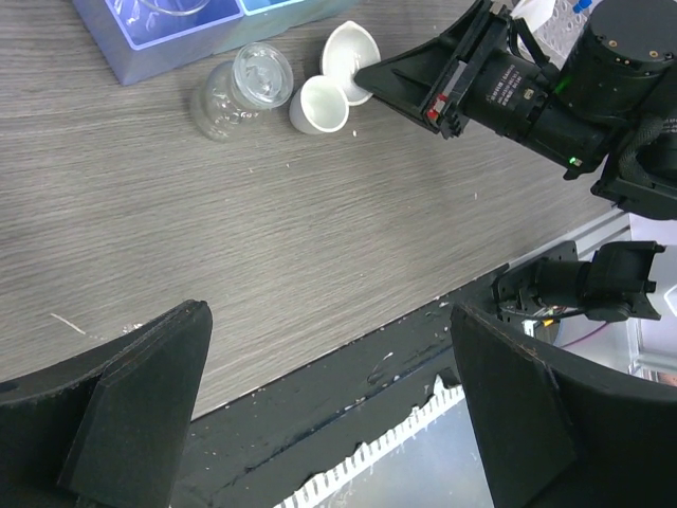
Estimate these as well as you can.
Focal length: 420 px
Query: In a 1x2 grid whose cells are indexed by increasing x, which cell contains the blue box at x=134, y=62, column 1 or column 0?
Result: column 0
Query: Were the small bottle at x=250, y=85 moved across to the gripper's other side, would it appear left of the gripper in the image?
Result: no
